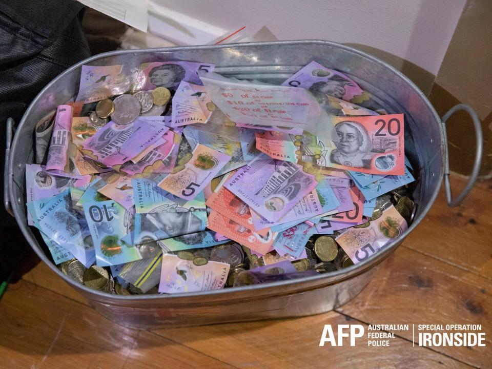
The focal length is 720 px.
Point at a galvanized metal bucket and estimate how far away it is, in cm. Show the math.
Pixel: (270, 72)
Endpoints: (22, 226), (478, 129)
Size in the image = √((478 - 22)² + (226 - 129)²) = 466 px
Physical size ≈ 50.6 cm
Depth = focal length · physical size / size in the image = 720 · 50.6 / 466 = 78.2 cm
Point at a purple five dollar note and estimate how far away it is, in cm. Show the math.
Pixel: (121, 142)
Endpoints: (85, 152), (166, 127)
Size in the image = √((166 - 85)² + (152 - 127)²) = 85 px
Physical size ≈ 9.7 cm
Depth = focal length · physical size / size in the image = 720 · 9.7 / 85 = 82.2 cm
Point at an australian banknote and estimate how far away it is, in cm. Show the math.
Pixel: (169, 74)
Endpoints: (134, 79), (214, 67)
Size in the image = √((214 - 134)² + (79 - 67)²) = 81 px
Physical size ≈ 9.2 cm
Depth = focal length · physical size / size in the image = 720 · 9.2 / 81 = 81.8 cm
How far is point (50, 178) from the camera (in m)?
0.805
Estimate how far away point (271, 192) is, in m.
0.806
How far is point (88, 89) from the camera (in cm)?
81.0
